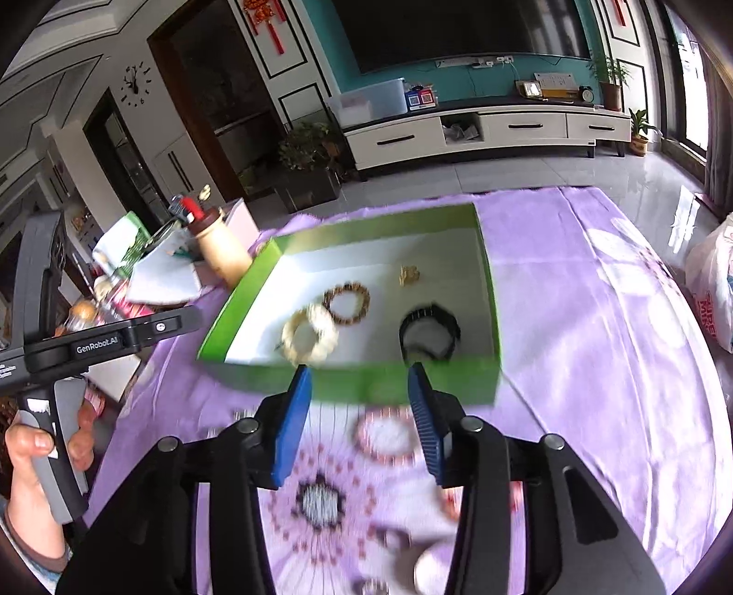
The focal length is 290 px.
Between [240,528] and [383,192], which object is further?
[383,192]

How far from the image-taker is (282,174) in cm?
184.0

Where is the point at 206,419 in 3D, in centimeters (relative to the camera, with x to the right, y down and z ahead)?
(-18.9, 14.4, 27.5)

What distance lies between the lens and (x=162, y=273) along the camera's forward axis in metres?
0.453

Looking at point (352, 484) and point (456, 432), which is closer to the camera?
point (456, 432)

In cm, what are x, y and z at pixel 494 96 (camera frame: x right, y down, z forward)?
(87.1, -135.7, 142.3)

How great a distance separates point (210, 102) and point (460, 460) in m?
3.877

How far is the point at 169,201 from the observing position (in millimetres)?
2475

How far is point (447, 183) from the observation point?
4.789ft

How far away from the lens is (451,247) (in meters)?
0.333

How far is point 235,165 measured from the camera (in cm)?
268.5

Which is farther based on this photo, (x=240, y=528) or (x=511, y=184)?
(x=511, y=184)

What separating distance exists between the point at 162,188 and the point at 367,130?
2.387m

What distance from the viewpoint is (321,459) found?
0.214m

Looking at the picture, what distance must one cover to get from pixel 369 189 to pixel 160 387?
1.612 meters

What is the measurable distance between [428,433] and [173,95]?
9.636 ft

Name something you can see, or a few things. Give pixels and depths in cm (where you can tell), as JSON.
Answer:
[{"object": "brown bead bracelet", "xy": [348, 301]}, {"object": "tan bottle", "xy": [223, 250], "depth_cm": 41.7}, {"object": "purple cloth", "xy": [597, 368], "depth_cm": 18.4}, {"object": "green box", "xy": [366, 382], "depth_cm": 19.9}, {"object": "black band", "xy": [429, 332]}, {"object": "cream bracelet", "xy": [311, 338]}]

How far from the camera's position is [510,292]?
277 mm
